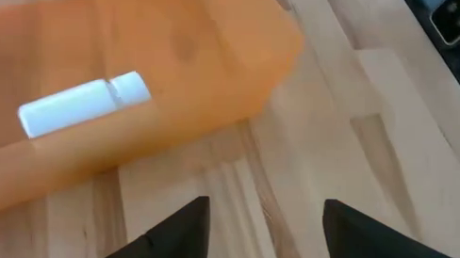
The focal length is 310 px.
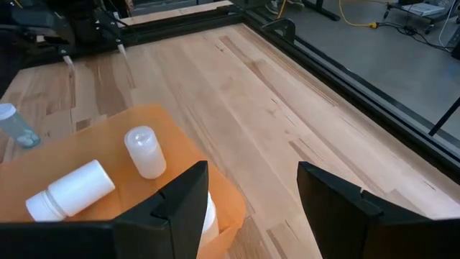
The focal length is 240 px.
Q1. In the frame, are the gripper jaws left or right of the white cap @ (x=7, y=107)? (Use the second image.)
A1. Right.

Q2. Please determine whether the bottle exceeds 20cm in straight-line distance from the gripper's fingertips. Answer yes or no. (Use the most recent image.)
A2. Yes.

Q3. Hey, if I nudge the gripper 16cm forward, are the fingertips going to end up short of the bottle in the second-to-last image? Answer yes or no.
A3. No.

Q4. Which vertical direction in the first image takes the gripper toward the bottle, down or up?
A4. Up.

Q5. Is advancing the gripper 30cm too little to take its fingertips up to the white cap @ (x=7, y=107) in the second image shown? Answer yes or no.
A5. No.

